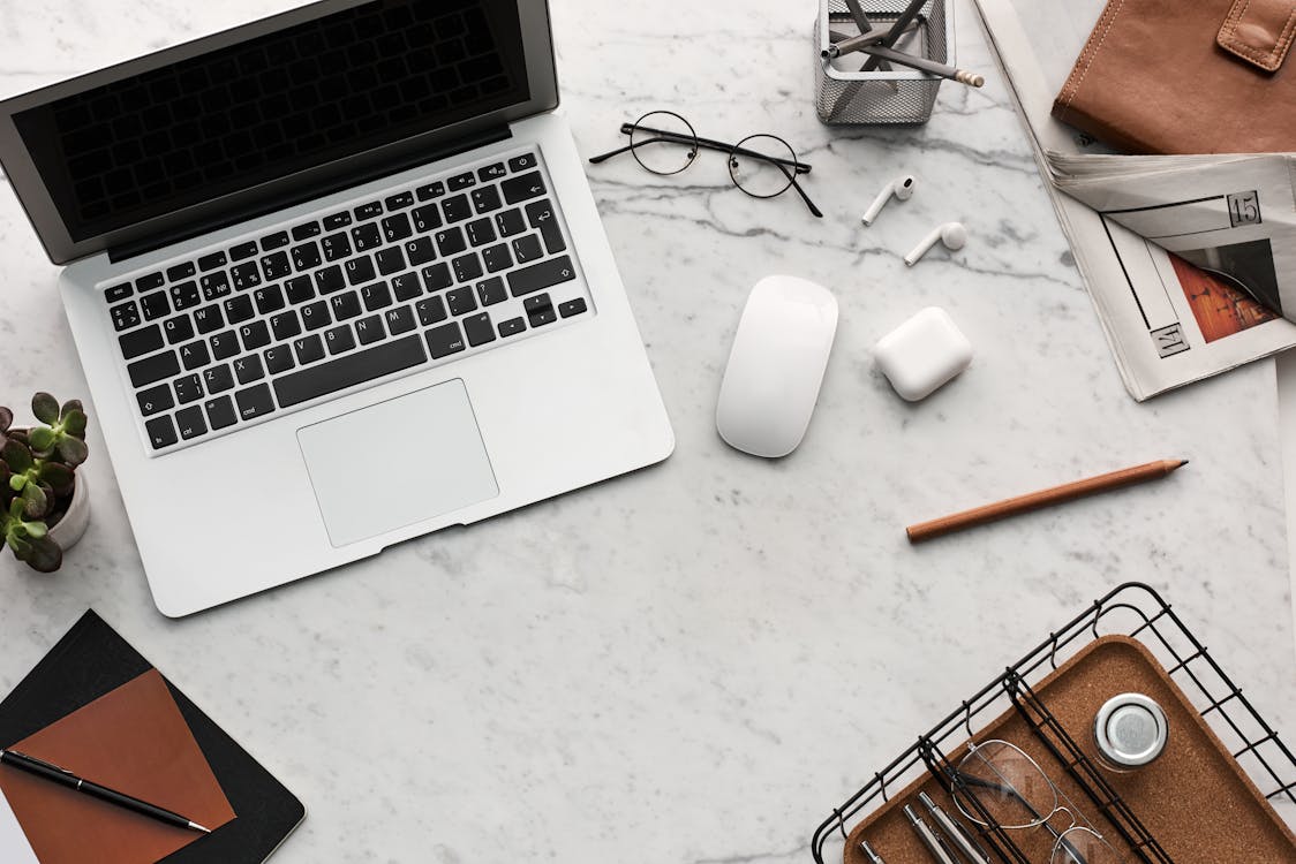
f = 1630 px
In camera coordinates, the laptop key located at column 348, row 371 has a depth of 38.7 inches.
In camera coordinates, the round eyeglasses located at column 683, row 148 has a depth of 40.8 inches.
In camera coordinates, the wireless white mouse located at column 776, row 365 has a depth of 38.6 inches.
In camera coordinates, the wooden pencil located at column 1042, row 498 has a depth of 39.3 inches.
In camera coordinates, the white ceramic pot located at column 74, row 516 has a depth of 37.9 inches.
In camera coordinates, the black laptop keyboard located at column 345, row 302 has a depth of 38.8 inches.
